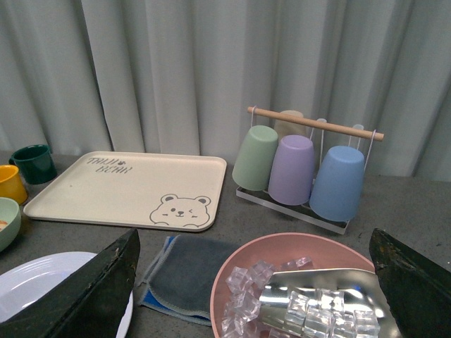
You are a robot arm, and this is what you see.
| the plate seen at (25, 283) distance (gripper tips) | 43.6 cm |
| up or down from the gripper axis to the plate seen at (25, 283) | down |
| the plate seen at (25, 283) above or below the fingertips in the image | below |
